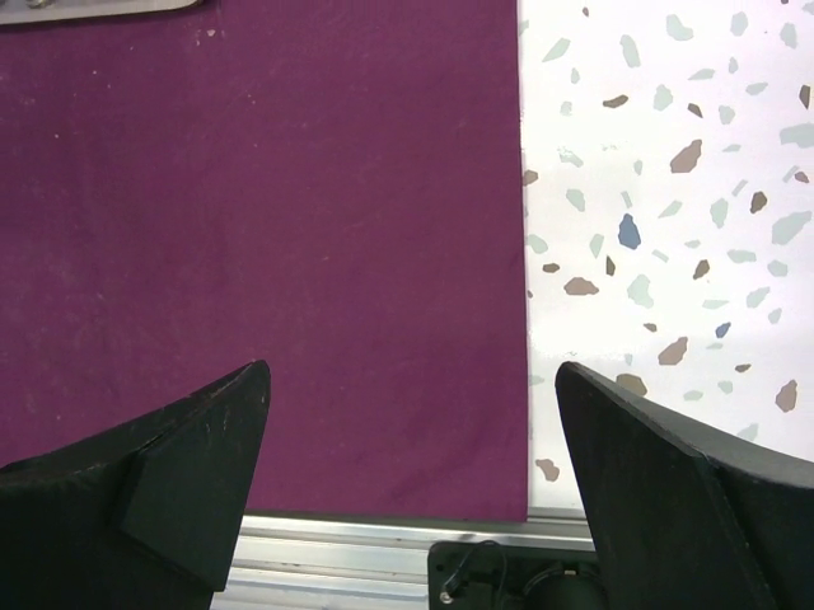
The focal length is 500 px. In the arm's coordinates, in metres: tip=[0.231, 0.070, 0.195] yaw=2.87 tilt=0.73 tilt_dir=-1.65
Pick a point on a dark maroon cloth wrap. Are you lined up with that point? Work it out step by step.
Dark maroon cloth wrap: pixel (242, 181)
Spot straight below the gripper: (462, 296)
Offset right in the image ≈ -0.149 m
Offset up in the image ≈ 0.075 m
Image right, in the arm's axes = (cos(yaw), sin(yaw)) = (cos(2.87), sin(2.87)) = (-0.963, 0.268)
Image up, in the arm's axes = (-sin(yaw), cos(yaw)) = (-0.268, -0.963)
Move = offset right × image right + offset up × image up = -0.149 × (-0.963, 0.268) + 0.075 × (-0.268, -0.963) = (0.123, -0.112) m
New position = tip + move = (0.231, 0.070) + (0.123, -0.112) = (0.354, -0.042) m
Distance to move = √(0.123² + (-0.112)²) = 0.166 m
Lined up (within 0.02 m)? 0.166 ≥ 0.02, so no
